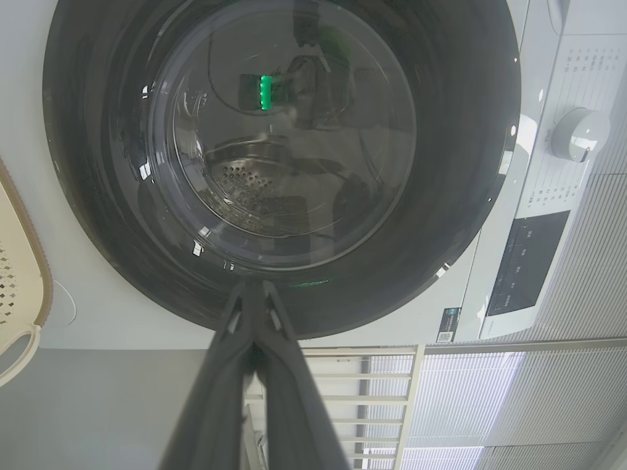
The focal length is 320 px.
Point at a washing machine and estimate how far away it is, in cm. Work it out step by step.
Location: (338, 150)
Opposite edges: (56, 174), (587, 174)
Span in pixels = 587 − 56 = 531 px
Actual span ≈ 63.6 cm
Distance = focal length × actual span / span in pixels = 320 × 63.6 / 531 = 38.3 cm
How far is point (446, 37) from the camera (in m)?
0.289
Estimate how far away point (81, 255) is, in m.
0.453
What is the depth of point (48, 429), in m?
0.590
